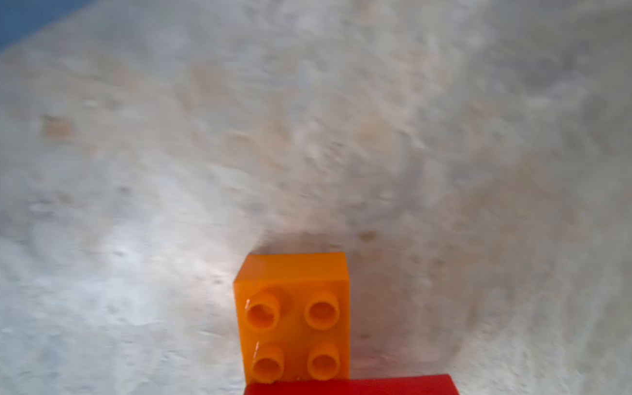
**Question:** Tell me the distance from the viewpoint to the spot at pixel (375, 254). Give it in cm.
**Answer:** 10.6

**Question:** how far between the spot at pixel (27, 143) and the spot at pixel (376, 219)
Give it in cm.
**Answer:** 10.2

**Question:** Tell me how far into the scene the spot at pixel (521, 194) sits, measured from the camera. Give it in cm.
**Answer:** 10.1

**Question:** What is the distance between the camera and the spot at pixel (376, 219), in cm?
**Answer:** 10.3

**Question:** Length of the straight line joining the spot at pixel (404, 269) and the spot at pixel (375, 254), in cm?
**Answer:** 1.1

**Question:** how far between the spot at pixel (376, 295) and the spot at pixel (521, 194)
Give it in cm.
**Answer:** 5.7

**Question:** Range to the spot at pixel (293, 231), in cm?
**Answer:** 10.5

